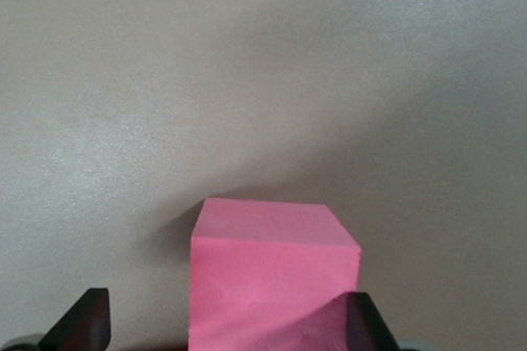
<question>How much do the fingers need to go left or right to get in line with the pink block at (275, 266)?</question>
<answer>right by 1.8 cm</answer>
